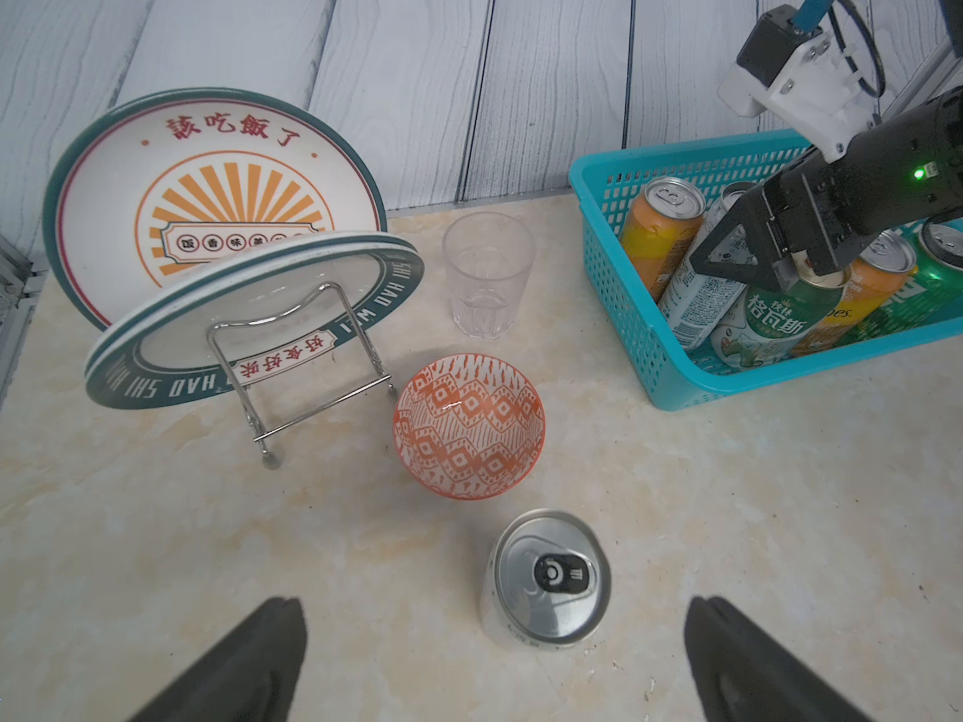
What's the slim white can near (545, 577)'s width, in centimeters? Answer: 5.5 centimeters
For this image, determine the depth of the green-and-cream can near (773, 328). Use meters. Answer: 0.354 meters
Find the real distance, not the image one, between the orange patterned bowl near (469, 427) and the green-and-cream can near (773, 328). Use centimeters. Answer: 27.1 centimeters
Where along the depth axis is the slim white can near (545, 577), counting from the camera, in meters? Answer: 0.182 meters
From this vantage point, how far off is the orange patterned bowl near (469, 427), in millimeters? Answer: 358 millimeters
